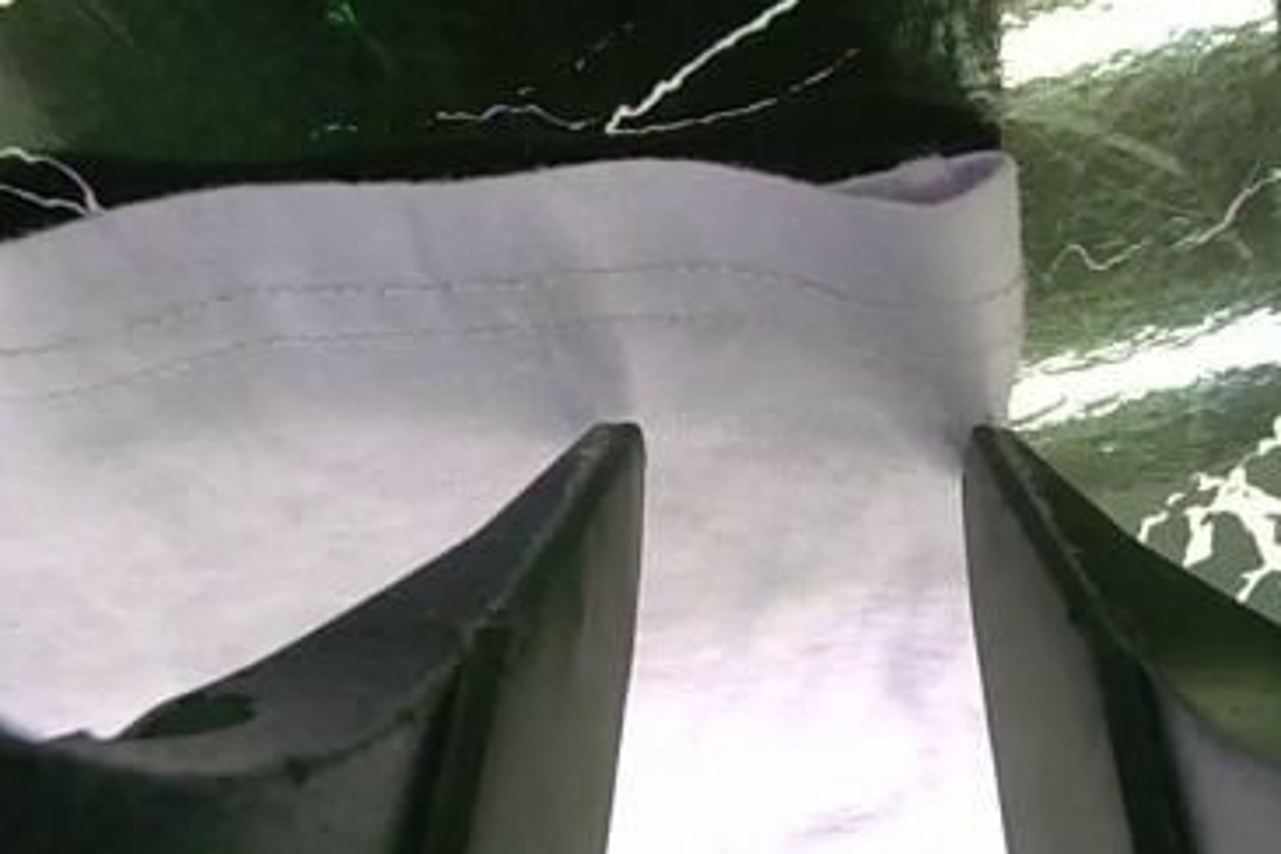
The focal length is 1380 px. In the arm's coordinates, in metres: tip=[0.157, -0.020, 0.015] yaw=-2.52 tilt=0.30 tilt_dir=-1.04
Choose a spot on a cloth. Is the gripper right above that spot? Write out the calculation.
Cloth: at (47, 481)
Spot straight below the gripper: (801, 415)
Error right in the image ≈ -0.086 m
Error up in the image ≈ -0.005 m
Image right, in the arm's axes = (cos(yaw), sin(yaw)) = (cos(-2.52), sin(-2.52)) = (-0.813, -0.582)
Image up, in the arm's axes = (-sin(yaw), cos(yaw)) = (0.582, -0.813)
Move = error right × image right + error up × image up = -0.086 × (-0.813, -0.582) + (-0.005) × (0.582, -0.813) = (0.067, 0.054) m
New position = tip + move = (0.157, -0.020) + (0.067, 0.054) = (0.224, 0.034) m
Length of the move = √(0.067² + 0.054²) = 0.086 m
Lined up (within 0.02 m)? 0.086 ≥ 0.02, so no
